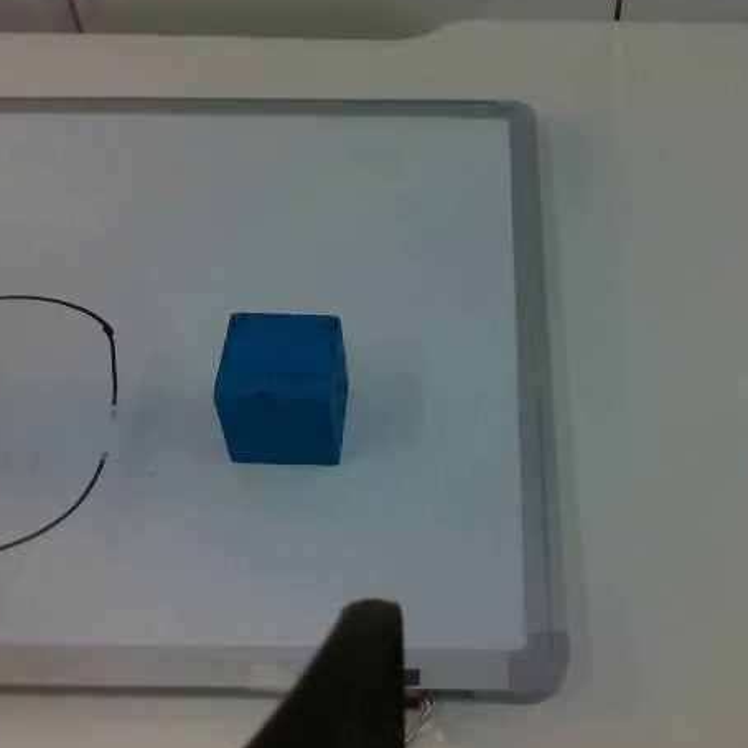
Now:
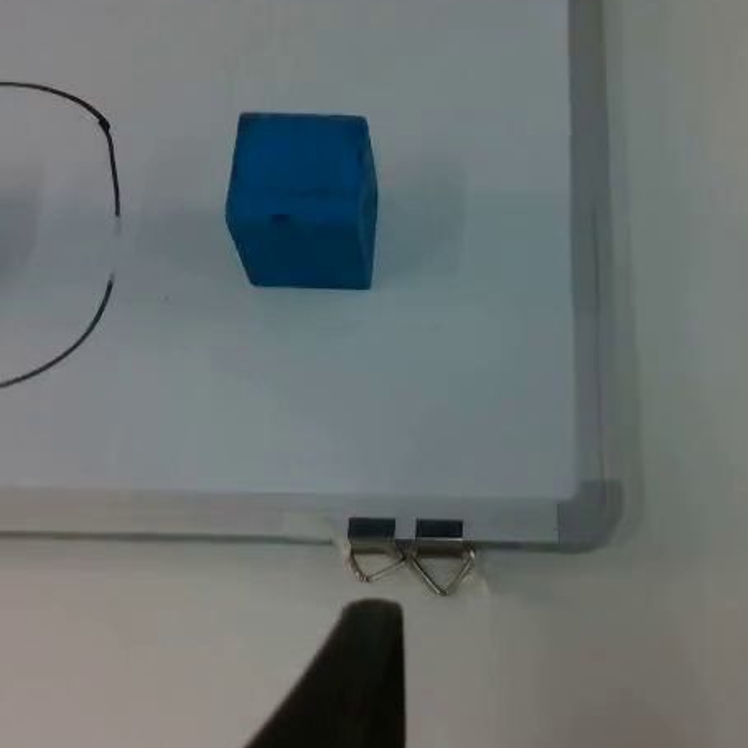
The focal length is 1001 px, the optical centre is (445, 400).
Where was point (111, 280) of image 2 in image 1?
[103, 459]
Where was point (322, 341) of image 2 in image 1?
[293, 511]
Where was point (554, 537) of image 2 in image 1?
[505, 686]
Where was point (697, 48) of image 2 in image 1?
[621, 277]
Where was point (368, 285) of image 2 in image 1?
[337, 462]
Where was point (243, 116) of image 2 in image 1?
[233, 315]
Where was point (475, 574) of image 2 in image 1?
[431, 723]
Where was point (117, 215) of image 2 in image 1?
[114, 404]
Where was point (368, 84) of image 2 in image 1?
[341, 301]
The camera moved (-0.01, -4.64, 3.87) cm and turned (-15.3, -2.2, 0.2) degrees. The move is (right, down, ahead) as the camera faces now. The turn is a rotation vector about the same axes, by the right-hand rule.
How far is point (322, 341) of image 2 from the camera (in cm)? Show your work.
Match in image 1: (293, 511)
Lens distortion: small
With the camera's turn undone = (293, 511) rotated by (15.3, 2.2, -0.2) degrees = (331, 243)
Shift in y = 243 - 341 = -98 px
Pixels from centre = 243 - 400 = -157 px
Depth = (focal length * move down - pixels from centre * move ahead) / shift = (1001 * (-4.64) - (-157) * 3.87) / (-98) = (-4644.64 - (-607.59)) / (-98) = -4037.05 / (-98) = 41.2 cm
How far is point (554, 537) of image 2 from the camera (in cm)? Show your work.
Match in image 1: (505, 686)
Lens distortion: small
With the camera's turn undone = (505, 686) rotated by (15.3, 2.2, -0.2) degrees = (541, 411)
Shift in y = 411 - 537 = -126 px
Pixels from centre = 411 - 400 = 11 px
Depth = (focal length * move down - pixels from centre * move ahead) / shift = (1001 * (-4.64) - 11 * 3.87) / (-126) = (-4644.64 - 42.57) / (-126) = -4687.21 / (-126) = 37.2 cm
